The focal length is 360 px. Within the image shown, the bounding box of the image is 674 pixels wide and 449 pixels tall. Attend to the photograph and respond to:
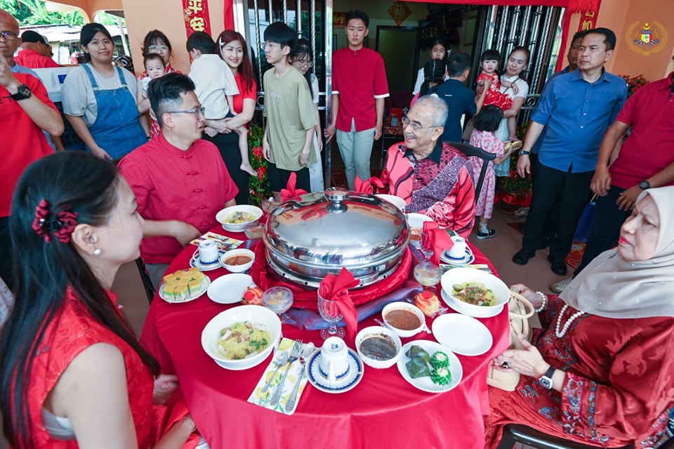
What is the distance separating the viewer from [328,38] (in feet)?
14.0

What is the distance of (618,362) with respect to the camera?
47.9 inches

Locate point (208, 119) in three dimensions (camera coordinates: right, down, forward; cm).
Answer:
(-131, -108, 366)

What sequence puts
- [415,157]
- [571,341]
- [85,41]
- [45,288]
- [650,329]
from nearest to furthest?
[45,288] < [650,329] < [571,341] < [415,157] < [85,41]

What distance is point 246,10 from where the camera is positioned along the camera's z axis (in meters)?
4.14

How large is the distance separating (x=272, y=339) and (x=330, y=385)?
0.28 m

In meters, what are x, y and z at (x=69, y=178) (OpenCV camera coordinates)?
(-0.72, -0.13, 0.97)

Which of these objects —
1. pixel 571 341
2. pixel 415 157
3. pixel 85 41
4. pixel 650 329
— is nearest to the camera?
pixel 650 329

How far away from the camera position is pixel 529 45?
513 centimetres

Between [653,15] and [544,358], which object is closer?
[544,358]

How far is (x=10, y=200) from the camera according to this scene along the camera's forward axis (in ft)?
7.75

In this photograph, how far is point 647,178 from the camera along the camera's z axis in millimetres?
2664

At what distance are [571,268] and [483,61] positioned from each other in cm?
261

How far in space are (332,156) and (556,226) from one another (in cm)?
460

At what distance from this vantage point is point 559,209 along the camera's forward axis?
3.37m

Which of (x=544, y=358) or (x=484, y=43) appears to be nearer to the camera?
(x=544, y=358)

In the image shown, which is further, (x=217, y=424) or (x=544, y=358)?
(x=544, y=358)

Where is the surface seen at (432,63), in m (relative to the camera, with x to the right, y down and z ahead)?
(1.23, -2.07, 4.60)

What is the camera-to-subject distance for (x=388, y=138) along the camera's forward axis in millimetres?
8195

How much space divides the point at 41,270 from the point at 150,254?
1188 mm

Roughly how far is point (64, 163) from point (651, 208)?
191 centimetres

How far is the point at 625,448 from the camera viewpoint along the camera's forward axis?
1239 mm

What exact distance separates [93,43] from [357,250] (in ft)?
10.8
